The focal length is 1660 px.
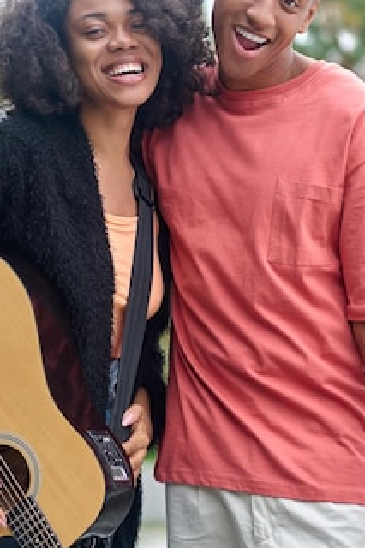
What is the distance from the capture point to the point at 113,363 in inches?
139

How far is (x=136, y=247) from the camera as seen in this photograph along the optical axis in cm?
355

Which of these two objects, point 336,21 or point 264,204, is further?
point 336,21

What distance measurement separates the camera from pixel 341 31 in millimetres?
8454

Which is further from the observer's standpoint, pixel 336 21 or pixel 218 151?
pixel 336 21

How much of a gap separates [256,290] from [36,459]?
0.58 m

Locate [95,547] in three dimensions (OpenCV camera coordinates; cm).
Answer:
(-18, 56, 340)

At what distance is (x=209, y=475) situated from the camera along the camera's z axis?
11.5ft

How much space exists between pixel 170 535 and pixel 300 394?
0.45 meters

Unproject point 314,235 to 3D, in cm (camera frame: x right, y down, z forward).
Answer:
(28, -8, 348)

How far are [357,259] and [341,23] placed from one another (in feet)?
16.9

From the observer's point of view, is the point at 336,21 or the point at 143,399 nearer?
the point at 143,399

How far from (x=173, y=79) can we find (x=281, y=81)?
0.24 metres

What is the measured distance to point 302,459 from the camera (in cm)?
345

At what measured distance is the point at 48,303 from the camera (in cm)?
338

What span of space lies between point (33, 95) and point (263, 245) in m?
0.57

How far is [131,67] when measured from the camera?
3.53 meters

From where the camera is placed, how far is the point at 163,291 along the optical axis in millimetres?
3647

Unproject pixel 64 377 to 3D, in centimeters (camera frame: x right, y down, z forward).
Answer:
(-24, 21, 337)

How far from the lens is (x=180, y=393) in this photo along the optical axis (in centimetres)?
357

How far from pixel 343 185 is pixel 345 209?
0.17 feet
